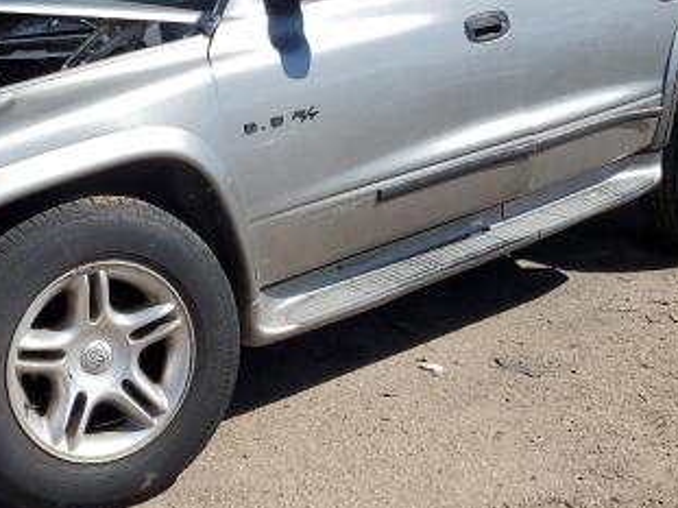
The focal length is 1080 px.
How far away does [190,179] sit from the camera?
3.16 meters

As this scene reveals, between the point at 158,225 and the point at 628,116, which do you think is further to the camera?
the point at 628,116

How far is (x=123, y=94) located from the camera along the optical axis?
9.69 ft

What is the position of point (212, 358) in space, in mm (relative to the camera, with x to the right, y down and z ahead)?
(-371, 305, 3163)

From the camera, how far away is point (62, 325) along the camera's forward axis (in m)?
2.96

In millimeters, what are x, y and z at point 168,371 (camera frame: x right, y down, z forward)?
(-493, 340, 3121)

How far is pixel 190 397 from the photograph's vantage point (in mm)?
3149

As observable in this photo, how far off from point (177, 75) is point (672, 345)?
2172 mm

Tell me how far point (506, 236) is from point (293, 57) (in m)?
1.15

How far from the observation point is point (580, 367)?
3.99 metres

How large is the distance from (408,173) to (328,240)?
14.7 inches

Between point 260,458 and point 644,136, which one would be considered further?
point 644,136

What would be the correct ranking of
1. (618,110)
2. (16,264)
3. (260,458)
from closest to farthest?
(16,264) < (260,458) < (618,110)

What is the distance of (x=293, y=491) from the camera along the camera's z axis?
3198mm

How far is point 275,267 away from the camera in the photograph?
11.0 feet

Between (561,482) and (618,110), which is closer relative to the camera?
(561,482)

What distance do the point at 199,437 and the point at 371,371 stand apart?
3.12ft

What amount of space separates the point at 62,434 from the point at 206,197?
0.80 metres

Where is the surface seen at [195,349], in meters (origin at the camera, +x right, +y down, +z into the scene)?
(-0.42, 0.28, 3.14)

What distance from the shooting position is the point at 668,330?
14.1 ft

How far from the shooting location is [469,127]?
3771 millimetres

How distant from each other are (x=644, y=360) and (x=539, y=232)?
58 centimetres

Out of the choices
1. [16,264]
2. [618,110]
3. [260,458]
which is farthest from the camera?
[618,110]
